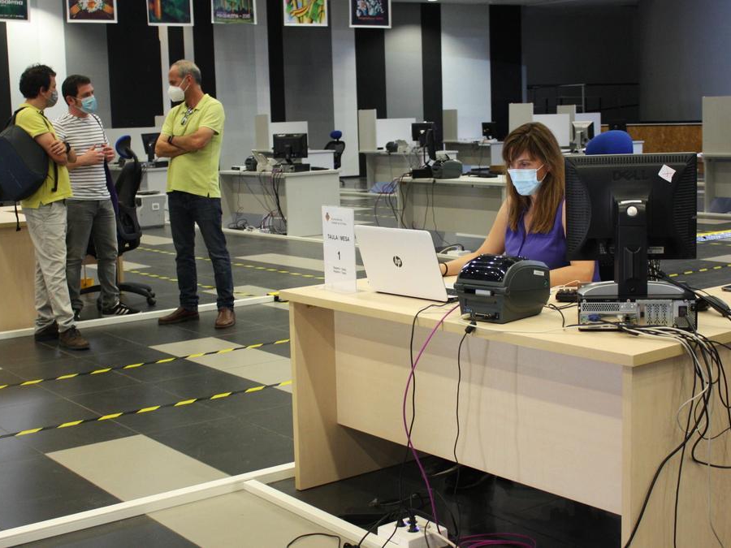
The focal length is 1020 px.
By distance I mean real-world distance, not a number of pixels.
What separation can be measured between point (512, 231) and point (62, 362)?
2976mm

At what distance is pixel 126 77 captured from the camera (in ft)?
55.8

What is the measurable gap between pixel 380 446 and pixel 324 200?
820 cm

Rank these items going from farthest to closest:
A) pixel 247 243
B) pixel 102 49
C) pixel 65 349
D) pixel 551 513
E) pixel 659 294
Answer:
pixel 102 49
pixel 247 243
pixel 65 349
pixel 551 513
pixel 659 294

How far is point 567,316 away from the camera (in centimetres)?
291

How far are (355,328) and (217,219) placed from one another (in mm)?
2883

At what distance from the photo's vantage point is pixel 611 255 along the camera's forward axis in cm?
299

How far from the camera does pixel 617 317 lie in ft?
9.05

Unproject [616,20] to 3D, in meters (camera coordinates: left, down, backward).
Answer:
(-6.55, -6.62, -26.59)

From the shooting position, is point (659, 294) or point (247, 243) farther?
point (247, 243)

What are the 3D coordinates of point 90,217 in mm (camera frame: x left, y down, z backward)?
(1721, -351, -6397)

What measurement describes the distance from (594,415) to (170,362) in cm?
333

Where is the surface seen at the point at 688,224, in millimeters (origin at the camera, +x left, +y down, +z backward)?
(-921, -141, -2901)

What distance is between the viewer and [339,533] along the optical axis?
3.21 meters

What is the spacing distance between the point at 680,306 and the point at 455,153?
1267 cm

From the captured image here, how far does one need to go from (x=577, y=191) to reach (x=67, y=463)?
225 cm

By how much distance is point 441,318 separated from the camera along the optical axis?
9.59 ft

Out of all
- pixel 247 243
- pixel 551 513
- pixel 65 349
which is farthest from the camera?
pixel 247 243

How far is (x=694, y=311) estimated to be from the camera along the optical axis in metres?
2.65

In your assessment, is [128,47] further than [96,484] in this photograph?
Yes

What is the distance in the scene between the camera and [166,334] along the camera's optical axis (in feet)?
20.8

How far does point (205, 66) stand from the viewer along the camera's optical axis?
1787 centimetres

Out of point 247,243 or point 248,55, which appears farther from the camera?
point 248,55
